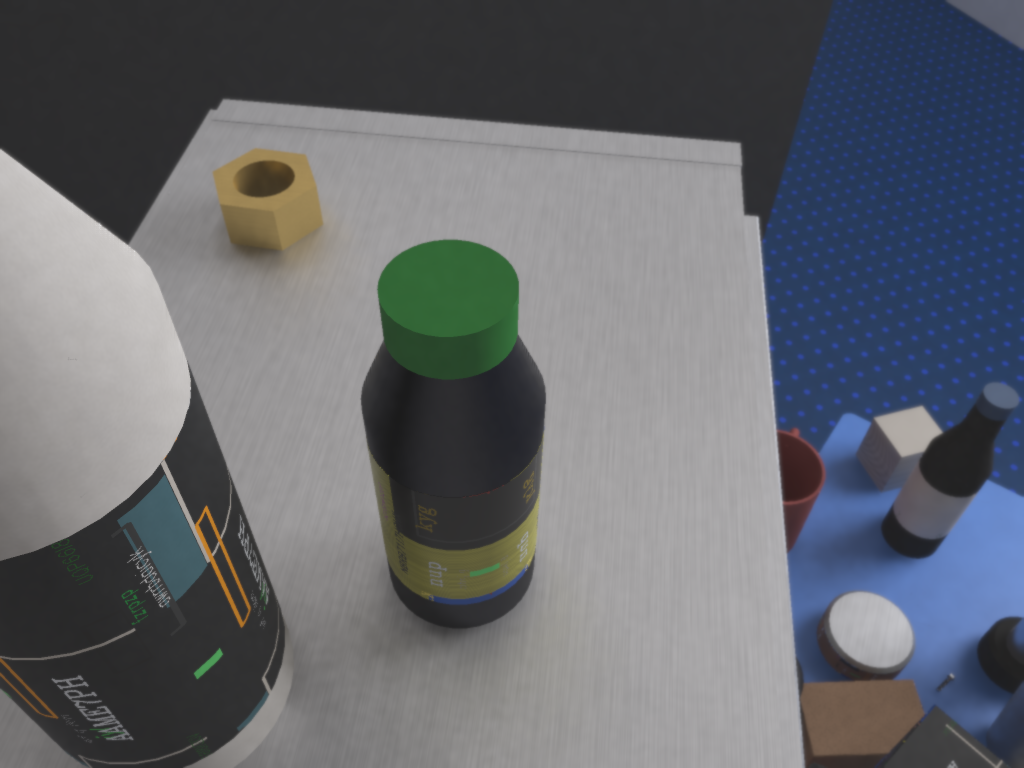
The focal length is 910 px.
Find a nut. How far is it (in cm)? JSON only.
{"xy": [271, 213], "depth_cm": 35.8}
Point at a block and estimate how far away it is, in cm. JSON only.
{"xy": [896, 446], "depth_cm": 96.7}
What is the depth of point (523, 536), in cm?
24.4
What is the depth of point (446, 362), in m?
0.19
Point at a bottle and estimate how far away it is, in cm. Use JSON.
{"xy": [948, 476], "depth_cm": 85.4}
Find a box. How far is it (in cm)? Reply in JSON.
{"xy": [856, 720], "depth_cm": 76.2}
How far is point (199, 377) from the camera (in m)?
0.33
